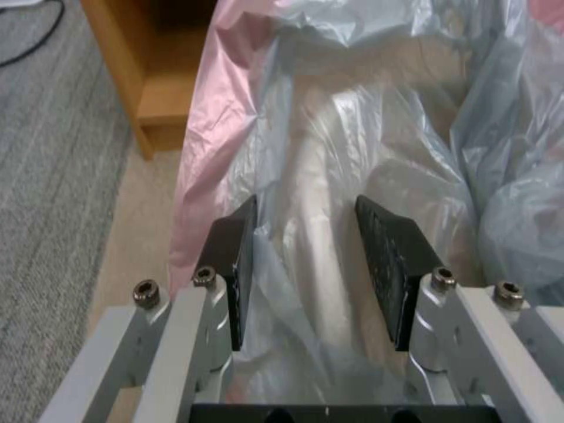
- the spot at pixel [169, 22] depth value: 55.3 cm
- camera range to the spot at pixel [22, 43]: 63.8 cm
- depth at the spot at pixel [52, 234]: 42.2 cm
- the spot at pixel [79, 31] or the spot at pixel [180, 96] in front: The spot at pixel [180, 96]
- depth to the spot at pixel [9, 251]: 40.9 cm
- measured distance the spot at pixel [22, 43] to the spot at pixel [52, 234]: 44.8 cm
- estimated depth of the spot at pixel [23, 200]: 45.0 cm
